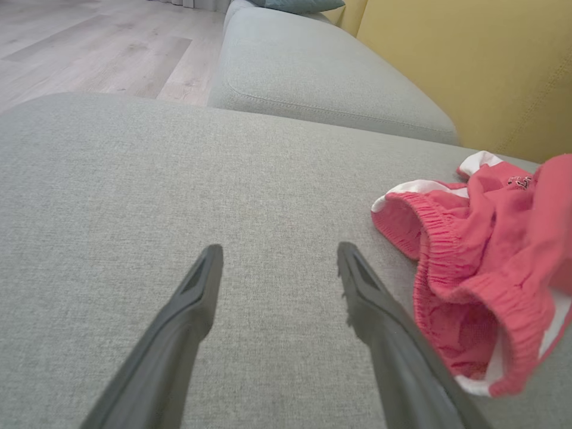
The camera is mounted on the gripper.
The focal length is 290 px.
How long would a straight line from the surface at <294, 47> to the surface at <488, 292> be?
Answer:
around 80.0 cm
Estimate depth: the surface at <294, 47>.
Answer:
around 77.4 cm
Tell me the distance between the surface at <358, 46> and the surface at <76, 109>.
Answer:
around 103.2 cm
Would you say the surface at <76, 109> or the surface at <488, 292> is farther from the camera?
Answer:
the surface at <76, 109>
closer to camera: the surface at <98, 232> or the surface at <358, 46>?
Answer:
the surface at <98, 232>
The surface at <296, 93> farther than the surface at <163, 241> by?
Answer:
around 38.3 cm
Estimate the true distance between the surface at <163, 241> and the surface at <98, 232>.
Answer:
around 4.3 cm
